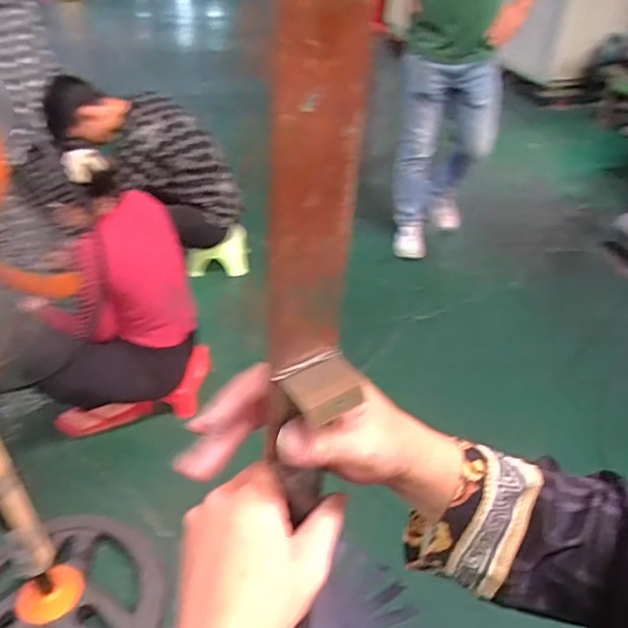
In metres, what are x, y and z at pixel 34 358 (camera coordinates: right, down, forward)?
(-0.728, 0.116, 1.535)

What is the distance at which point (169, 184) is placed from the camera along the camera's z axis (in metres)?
2.271

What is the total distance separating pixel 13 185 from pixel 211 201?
0.987 meters

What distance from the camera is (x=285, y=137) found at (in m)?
0.209

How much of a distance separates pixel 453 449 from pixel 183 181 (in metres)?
2.084

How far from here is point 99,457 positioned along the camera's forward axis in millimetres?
1759

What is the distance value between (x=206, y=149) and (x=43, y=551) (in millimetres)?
1502

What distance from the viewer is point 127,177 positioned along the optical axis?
220.7 centimetres

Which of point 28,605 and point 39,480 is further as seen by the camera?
point 39,480

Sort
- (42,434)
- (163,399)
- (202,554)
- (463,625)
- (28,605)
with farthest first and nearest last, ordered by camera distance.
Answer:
(163,399) > (42,434) > (28,605) > (463,625) > (202,554)

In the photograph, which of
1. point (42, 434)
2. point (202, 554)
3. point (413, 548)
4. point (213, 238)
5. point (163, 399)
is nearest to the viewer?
point (202, 554)

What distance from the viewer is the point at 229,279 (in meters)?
2.502

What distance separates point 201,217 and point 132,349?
33.90 inches

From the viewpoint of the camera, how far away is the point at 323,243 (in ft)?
0.832

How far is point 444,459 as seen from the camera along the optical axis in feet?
1.156

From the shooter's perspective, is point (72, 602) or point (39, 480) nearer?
point (72, 602)

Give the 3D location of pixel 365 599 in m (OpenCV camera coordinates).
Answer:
(0.045, 0.248, 0.513)

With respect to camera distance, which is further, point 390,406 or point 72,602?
point 72,602

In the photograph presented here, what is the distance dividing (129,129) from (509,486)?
201.6cm

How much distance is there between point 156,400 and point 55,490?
15.05 inches

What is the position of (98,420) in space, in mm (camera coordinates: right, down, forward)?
(-662, 327, 1810)

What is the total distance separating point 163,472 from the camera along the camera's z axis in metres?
1.800

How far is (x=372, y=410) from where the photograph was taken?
32.5 centimetres
